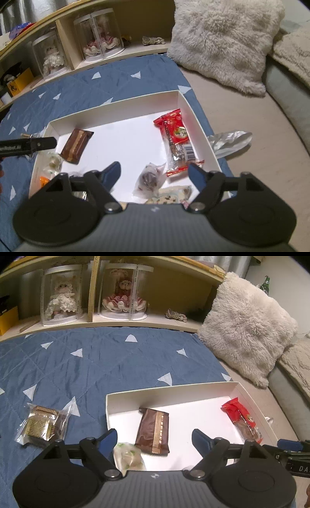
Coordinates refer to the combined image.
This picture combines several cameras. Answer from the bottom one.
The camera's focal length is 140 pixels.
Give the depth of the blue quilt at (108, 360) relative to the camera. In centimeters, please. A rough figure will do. Approximately 32 centimeters.
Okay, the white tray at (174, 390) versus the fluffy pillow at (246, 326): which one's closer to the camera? The closer one is the white tray.
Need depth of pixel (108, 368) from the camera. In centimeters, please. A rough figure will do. It's roughly 30 centimeters from the lens.
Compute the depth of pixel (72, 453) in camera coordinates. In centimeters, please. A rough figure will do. Looks like 8 centimeters.
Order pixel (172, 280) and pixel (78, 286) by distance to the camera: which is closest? That would be pixel (78, 286).
